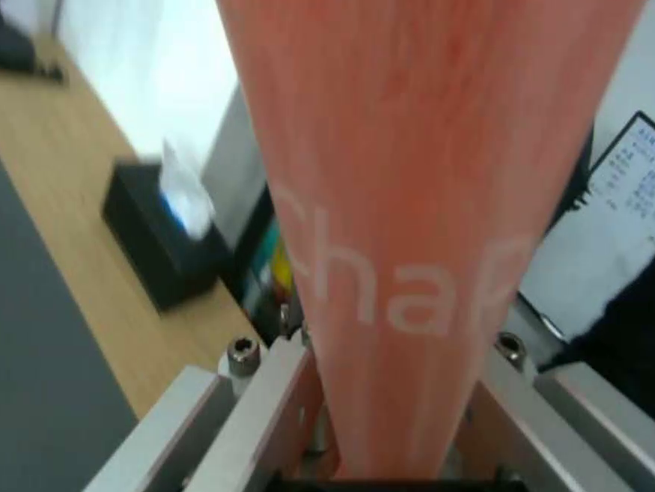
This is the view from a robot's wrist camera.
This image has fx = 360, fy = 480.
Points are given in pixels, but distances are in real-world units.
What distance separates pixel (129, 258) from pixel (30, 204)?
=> 15.6 cm
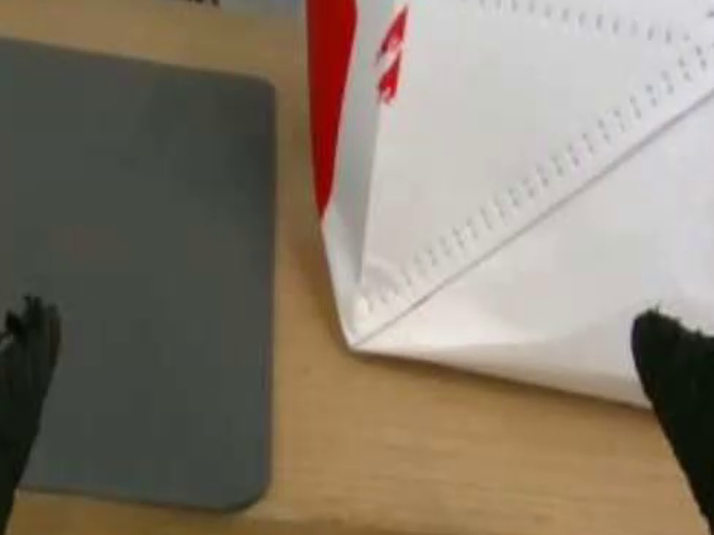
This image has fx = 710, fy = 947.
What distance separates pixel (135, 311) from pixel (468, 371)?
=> 11.0 cm
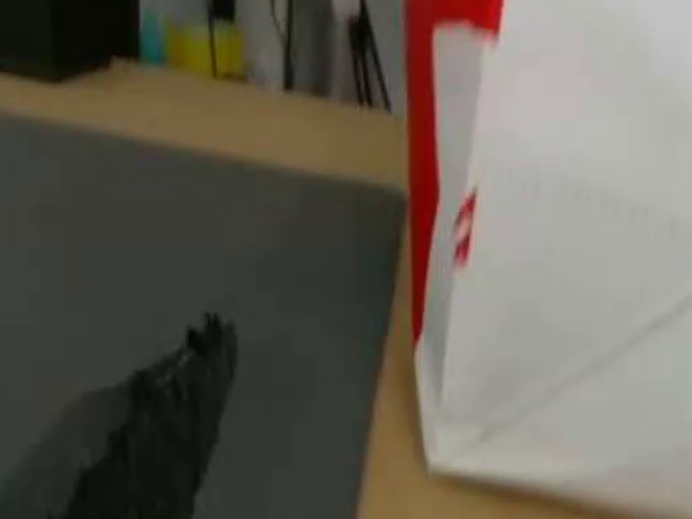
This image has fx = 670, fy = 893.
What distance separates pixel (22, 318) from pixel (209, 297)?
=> 8.2 cm
